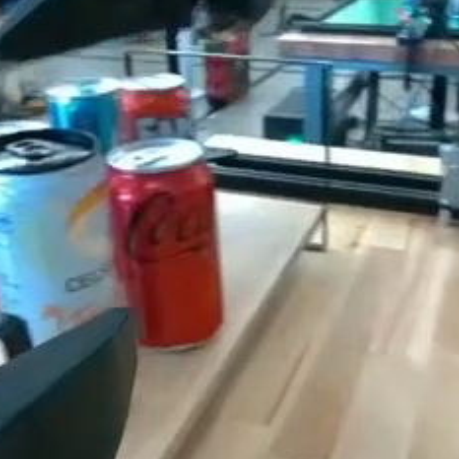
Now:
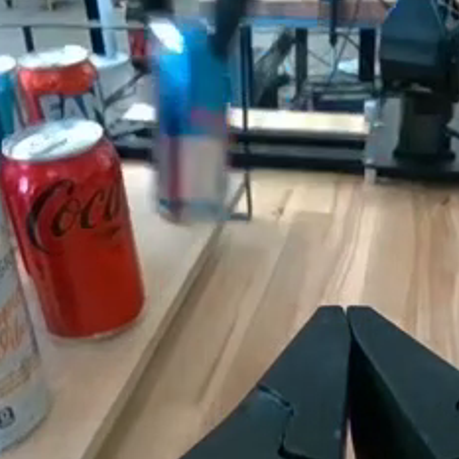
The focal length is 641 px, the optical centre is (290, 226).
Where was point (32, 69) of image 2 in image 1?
[132, 92]
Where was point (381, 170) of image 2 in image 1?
[456, 212]
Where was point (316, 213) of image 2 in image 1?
[389, 249]
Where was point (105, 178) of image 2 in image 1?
[200, 194]
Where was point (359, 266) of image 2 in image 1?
[432, 303]
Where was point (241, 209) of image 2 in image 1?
[316, 240]
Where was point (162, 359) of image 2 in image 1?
[234, 377]
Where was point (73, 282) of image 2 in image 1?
[161, 292]
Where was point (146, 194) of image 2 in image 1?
[226, 217]
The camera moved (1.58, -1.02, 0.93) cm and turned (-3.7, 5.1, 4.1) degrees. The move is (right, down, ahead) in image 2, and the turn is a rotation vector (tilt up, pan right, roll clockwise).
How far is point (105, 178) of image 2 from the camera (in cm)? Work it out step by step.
Match in image 1: (200, 194)
Lens distortion: small
With the camera's turn undone = (200, 194) rotated by (3.7, -5.1, -4.1) degrees = (137, 160)
Shift in x = 137 - 105 = 32 px
Pixels from centre = 137 - 290 = -153 px
Depth = (focal length * move right - pixels from centre * move ahead) / shift = (641 * 1.58 - (-153) * 0.93) / 32 = (1012.78 - (-142.29)) / 32 = 1155.07 / 32 = 36.1 cm
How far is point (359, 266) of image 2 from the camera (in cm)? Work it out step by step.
Match in image 1: (432, 303)
Lens distortion: small
With the camera's turn undone = (432, 303) rotated by (3.7, -5.1, -4.1) degrees = (376, 252)
Shift in x = 376 - 359 = 17 px
Pixels from centre = 376 - 290 = 86 px
Depth = (focal length * move right - pixels from centre * move ahead) / shift = (641 * 1.58 - 86 * 0.93) / 17 = (1012.78 - 79.98) / 17 = 932.8 / 17 = 54.9 cm
